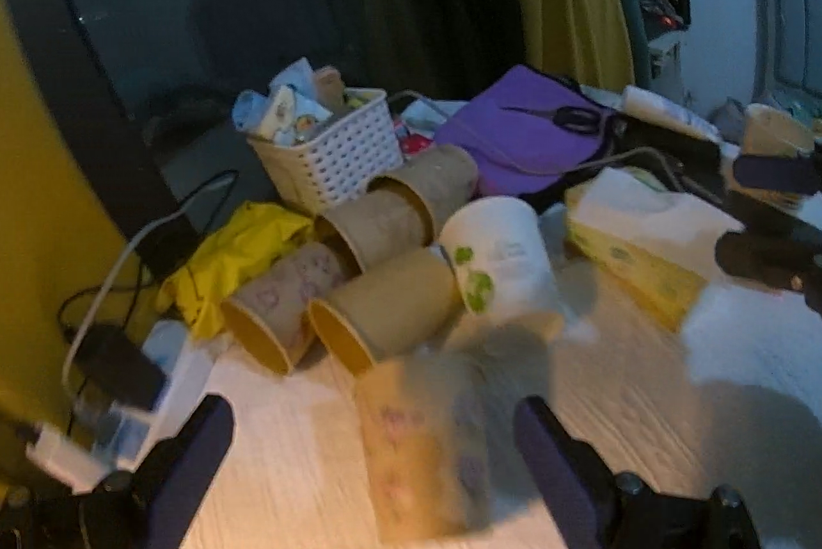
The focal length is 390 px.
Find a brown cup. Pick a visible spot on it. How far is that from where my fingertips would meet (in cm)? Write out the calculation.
Where the fingertips would meet: pixel (370, 399), depth ≈ 13.1 cm
Brown cup: pixel (265, 314), depth ≈ 23.5 cm
Ahead = object depth − fingertip depth = 23.5 − 13.1 = 10.4 cm
Right of the fingertips ≈ -6.5 cm
Down from the fingertips ≈ -2.4 cm
Distance = √(ahead² + right² + down²) = √(10.4² + (-6.5)² + (-2.4)²) = 12.5 cm
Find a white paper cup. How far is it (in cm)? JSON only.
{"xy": [492, 242], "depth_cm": 22.0}
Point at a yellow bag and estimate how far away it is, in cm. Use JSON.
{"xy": [258, 234], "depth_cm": 29.8}
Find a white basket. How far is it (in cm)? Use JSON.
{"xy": [329, 170], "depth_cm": 28.9}
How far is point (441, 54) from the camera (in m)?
0.808
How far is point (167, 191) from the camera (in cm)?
31.8
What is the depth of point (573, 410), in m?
0.199
